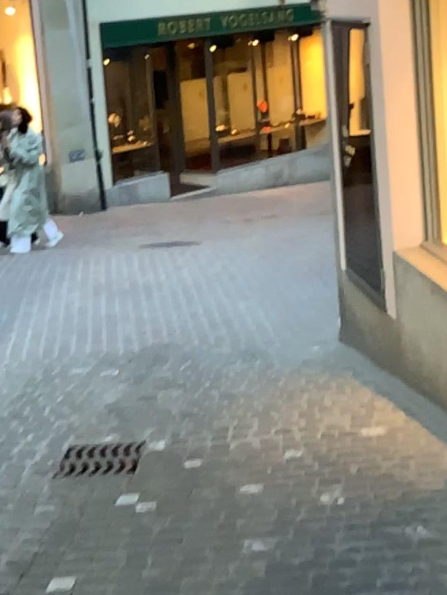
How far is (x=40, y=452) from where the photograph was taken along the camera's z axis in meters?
5.06

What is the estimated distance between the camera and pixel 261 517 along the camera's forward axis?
162 inches

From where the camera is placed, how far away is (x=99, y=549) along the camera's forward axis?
3946mm

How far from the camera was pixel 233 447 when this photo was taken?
494cm
